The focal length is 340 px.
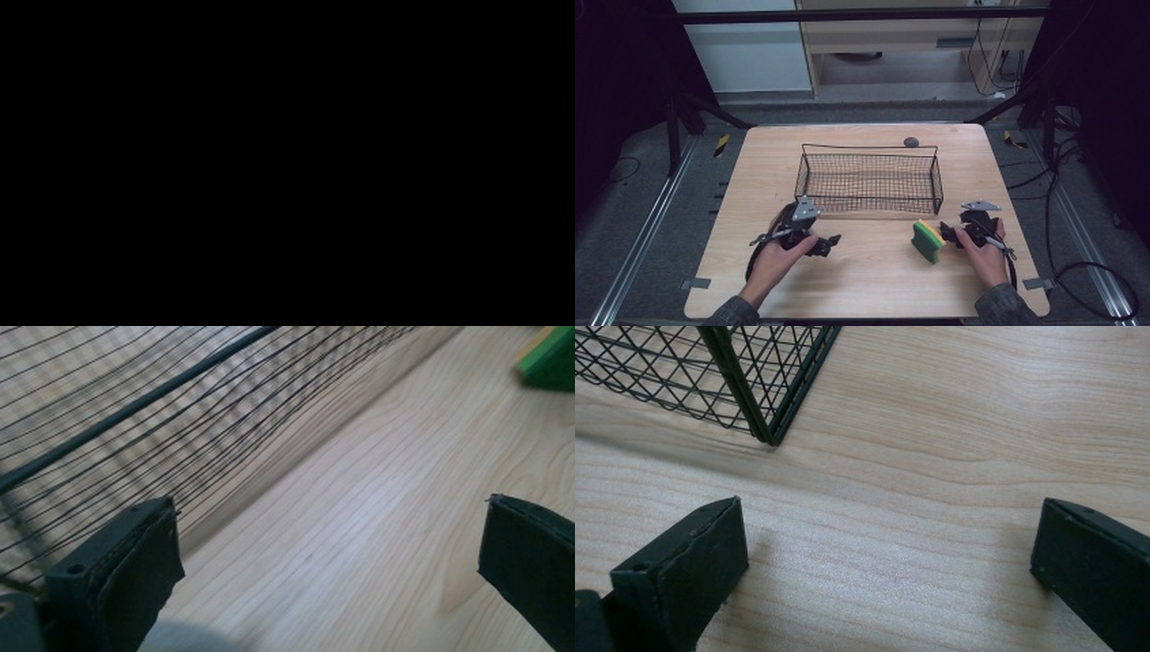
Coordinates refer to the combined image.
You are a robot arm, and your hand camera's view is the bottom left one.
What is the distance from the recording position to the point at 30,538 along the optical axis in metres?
0.185

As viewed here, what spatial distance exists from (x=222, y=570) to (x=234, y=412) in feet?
0.348

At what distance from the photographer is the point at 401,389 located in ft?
0.769

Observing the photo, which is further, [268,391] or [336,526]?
[268,391]

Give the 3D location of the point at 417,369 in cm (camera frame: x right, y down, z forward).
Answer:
(9.4, -8.7, 24.4)

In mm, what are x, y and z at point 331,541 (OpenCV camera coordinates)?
(23, 28, 180)

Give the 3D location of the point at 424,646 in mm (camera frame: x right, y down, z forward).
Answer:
(62, 72, 153)

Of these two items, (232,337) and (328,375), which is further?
(232,337)

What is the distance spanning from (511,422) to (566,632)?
7.40 inches

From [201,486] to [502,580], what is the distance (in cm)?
15.7

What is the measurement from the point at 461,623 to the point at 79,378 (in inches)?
11.24

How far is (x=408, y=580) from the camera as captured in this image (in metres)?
0.168

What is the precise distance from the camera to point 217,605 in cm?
16.6

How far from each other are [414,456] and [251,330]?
164mm

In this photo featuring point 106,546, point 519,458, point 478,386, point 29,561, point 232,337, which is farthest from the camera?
point 232,337

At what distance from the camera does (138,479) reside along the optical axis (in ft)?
0.666

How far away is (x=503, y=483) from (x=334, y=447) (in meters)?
0.101

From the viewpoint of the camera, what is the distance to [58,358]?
0.839 feet

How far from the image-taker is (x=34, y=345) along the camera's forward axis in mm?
264

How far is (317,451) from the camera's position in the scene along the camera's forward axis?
8.28 inches

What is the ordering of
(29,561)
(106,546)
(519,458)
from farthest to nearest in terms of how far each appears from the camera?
1. (519,458)
2. (29,561)
3. (106,546)

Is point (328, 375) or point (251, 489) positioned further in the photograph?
point (328, 375)

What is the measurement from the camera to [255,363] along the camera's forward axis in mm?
251
